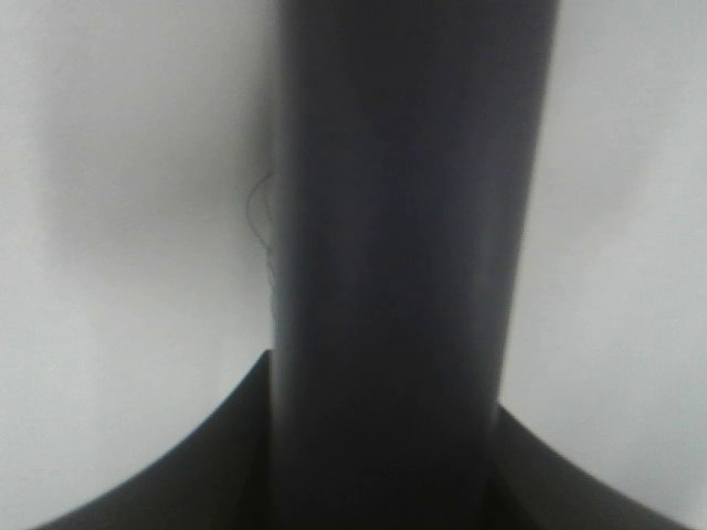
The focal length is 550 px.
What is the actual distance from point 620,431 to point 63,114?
24.2 centimetres

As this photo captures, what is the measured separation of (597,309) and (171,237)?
0.151 metres

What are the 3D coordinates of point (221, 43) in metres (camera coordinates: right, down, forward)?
(-0.031, -0.048, 0.132)

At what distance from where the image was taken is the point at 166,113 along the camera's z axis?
0.136m

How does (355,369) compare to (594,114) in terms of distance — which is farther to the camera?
(594,114)

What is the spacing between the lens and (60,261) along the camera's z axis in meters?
0.146

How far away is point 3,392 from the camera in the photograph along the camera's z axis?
0.527 ft

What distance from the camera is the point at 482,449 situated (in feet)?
0.260

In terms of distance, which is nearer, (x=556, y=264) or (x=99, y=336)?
(x=99, y=336)

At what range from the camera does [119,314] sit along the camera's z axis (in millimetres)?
158

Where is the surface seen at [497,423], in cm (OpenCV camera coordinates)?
(2.2, 2.8, 8.7)

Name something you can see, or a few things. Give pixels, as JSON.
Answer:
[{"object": "brush handle", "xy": [410, 221]}]

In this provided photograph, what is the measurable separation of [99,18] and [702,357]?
9.78 inches

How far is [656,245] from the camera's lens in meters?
0.197

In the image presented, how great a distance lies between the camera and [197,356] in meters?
0.171

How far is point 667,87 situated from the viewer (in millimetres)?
169

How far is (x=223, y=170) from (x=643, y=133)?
0.128 meters

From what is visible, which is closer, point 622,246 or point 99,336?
point 99,336
